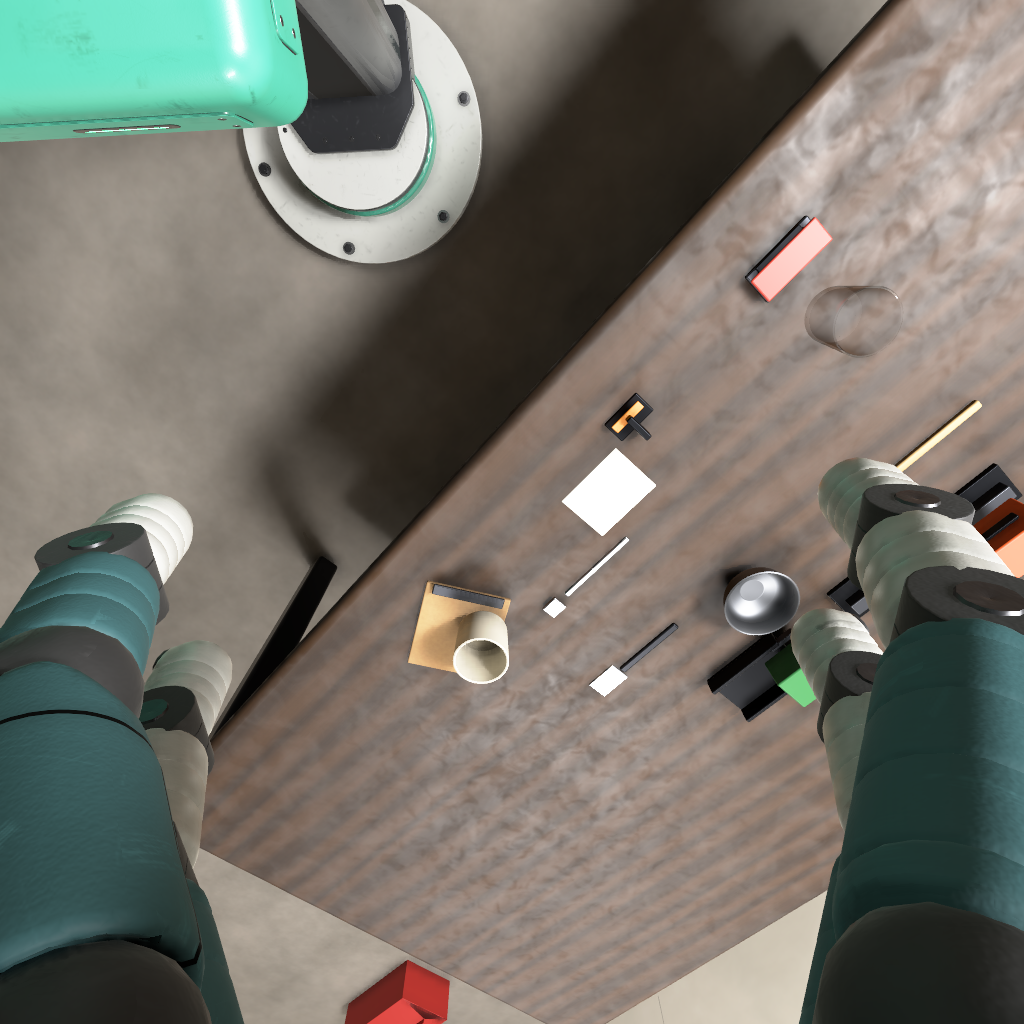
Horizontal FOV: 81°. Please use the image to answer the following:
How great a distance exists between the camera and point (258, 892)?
2205 mm

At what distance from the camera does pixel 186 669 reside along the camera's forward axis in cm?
13.0

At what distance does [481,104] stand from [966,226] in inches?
38.59

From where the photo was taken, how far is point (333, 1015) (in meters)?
2.529

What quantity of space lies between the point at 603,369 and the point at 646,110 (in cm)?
90.5

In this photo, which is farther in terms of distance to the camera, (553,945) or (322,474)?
(322,474)

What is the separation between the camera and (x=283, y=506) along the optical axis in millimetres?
1582

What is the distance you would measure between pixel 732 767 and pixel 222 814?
782 millimetres

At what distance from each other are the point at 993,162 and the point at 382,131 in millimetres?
957

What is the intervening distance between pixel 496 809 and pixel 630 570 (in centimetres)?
45.6

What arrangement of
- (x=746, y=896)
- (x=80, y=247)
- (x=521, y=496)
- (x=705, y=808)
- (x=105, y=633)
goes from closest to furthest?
(x=105, y=633), (x=521, y=496), (x=705, y=808), (x=746, y=896), (x=80, y=247)

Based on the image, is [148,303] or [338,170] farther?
[148,303]

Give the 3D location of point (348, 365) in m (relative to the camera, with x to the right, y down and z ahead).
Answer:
(-0.392, -0.352, 1.436)

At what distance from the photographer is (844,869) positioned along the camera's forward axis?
4.9cm

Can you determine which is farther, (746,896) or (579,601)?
(746,896)

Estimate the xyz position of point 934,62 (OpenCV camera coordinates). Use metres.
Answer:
(0.386, -0.410, 0.546)

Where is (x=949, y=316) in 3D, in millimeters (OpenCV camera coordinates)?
(466, -208, 637)

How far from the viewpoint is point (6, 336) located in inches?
55.06

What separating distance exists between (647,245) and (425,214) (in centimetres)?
49.2

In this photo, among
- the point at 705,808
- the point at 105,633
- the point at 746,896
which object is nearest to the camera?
the point at 105,633

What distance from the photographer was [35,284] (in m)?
1.354

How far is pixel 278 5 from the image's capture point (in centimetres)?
24.8

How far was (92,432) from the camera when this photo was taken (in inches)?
58.82
